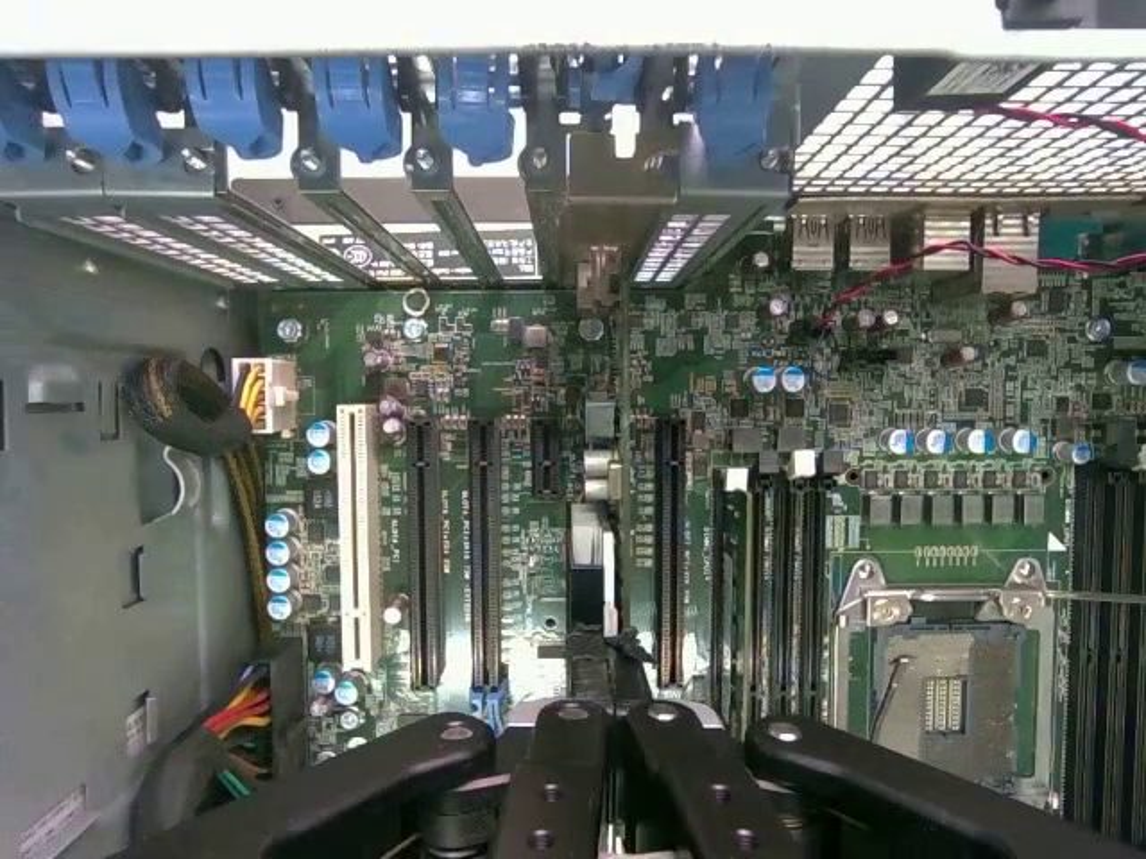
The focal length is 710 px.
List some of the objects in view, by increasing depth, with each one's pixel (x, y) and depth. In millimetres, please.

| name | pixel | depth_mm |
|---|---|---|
| blue plastic clip | [733, 97] | 110 |
| blue plastic clip | [357, 104] | 110 |
| blue plastic clip | [233, 101] | 110 |
| blue plastic clip | [108, 108] | 111 |
| blue plastic clip | [613, 79] | 114 |
| blue plastic clip | [475, 119] | 114 |
| white power connector | [278, 398] | 215 |
| white PCI slot | [357, 441] | 224 |
| silver capacitor | [393, 430] | 225 |
| silver capacitor | [894, 441] | 229 |
| silver capacitor | [1010, 441] | 231 |
| black memory slot | [668, 441] | 233 |
| silver capacitor | [1132, 373] | 233 |
| black memory slot | [484, 435] | 234 |
| black memory slot | [423, 503] | 234 |
| green motherboard | [862, 523] | 237 |
| black memory slot | [1105, 779] | 241 |

